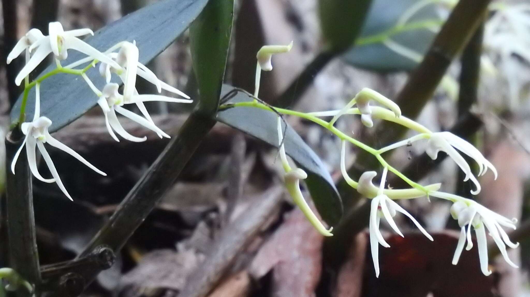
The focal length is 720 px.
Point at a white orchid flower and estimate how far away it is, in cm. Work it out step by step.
Location: (294, 187)
Edge pixels: (278, 118), (324, 235)
Size in the image = √((324 - 278)² + (235 - 118)²) = 126 px
True size ≈ 3.6 cm
Distance from the camera = focal length · true size / size in the image = 720 · 3.6 / 126 = 20.6 cm
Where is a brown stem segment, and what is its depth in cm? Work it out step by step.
Location: (21, 214)
Edge pixels: (12, 131), (27, 280)
Size in the image = √((27 - 12)² + (280 - 131)²) = 150 px
True size ≈ 4.4 cm
Distance from the camera = focal length · true size / size in the image = 720 · 4.4 / 150 = 21.1 cm
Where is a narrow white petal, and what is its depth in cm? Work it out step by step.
Location: (157, 99)
Edge pixels: (127, 101), (193, 100)
Size in the image = √((193 - 127)² + (101 - 100)²) = 66 px
True size ≈ 1.7 cm
Distance from the camera = focal length · true size / size in the image = 720 · 1.7 / 66 = 18.5 cm
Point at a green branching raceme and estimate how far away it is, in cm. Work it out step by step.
Location: (390, 195)
Edge pixels: (225, 104), (515, 243)
Size in the image = √((515 - 225)² + (243 - 104)²) = 322 px
True size ≈ 9.3 cm
Distance from the camera = focal length · true size / size in the image = 720 · 9.3 / 322 = 20.8 cm
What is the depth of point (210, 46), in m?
0.202
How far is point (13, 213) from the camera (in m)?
0.208
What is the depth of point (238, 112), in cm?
22.2
